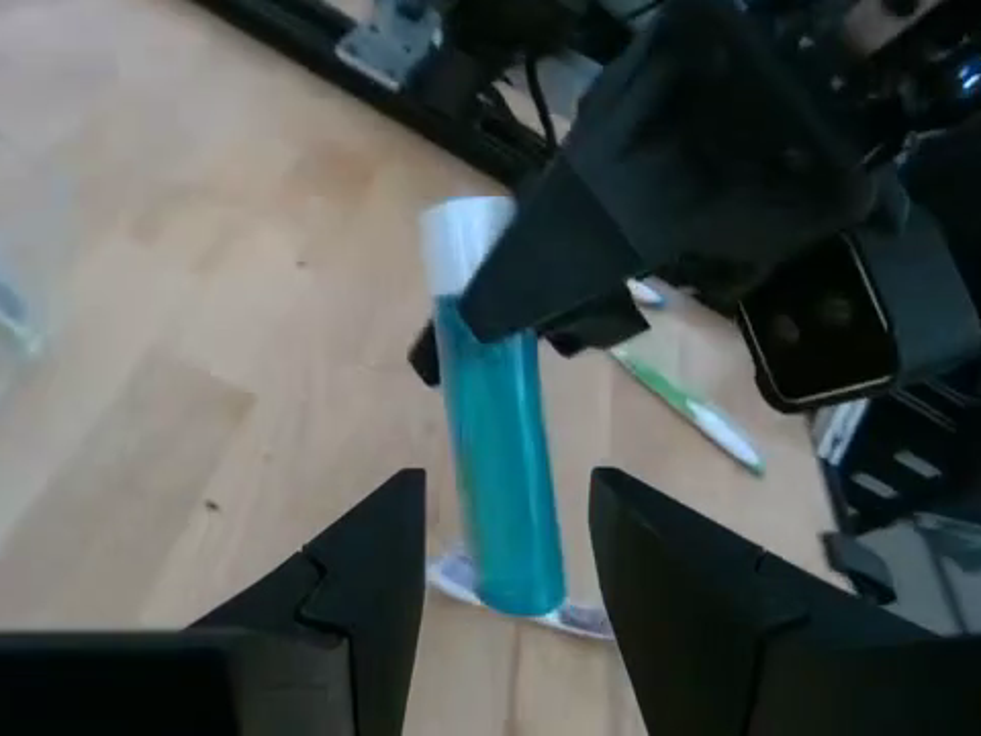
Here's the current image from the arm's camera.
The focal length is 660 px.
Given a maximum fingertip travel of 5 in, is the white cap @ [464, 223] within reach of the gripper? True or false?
true
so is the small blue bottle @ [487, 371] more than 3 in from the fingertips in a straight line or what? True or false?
false
